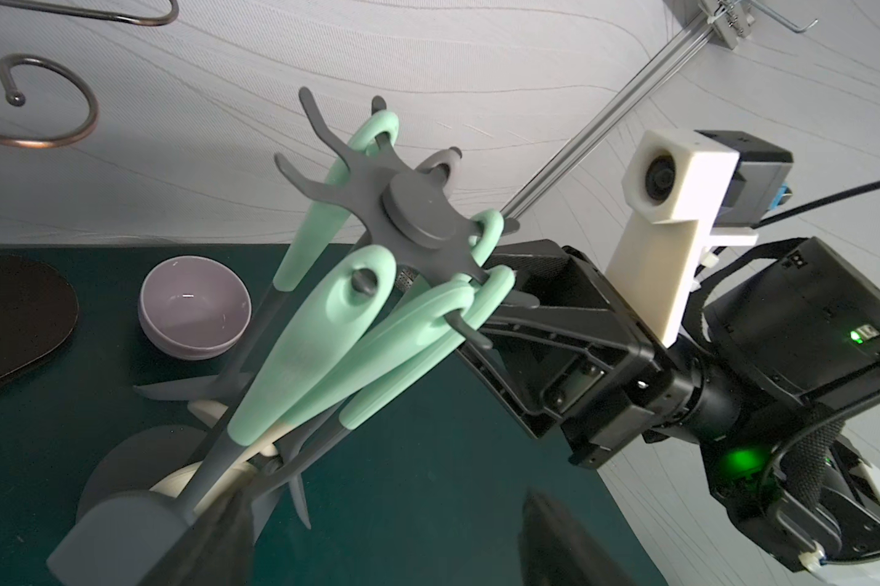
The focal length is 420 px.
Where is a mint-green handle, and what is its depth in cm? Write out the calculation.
Pixel: (334, 317)
Opposite edges: (287, 326), (335, 365)
Size in the image = sqrt((335 - 287)^2 + (365 - 326)^2) = 62 px
True size ≈ 1.8 cm
Distance from the camera = focal length * true size / size in the image = 420 * 1.8 / 62 = 12.2 cm
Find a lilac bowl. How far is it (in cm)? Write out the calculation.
Pixel: (194, 297)
Opposite edges: (177, 358), (210, 259)
Size in the image = sqrt((210 - 177)^2 + (358 - 259)^2) = 104 px
True size ≈ 11.4 cm
Distance from the camera = focal length * true size / size in the image = 420 * 11.4 / 104 = 46.0 cm
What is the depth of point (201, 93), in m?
0.412
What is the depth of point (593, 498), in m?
0.727
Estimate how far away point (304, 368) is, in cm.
13.1
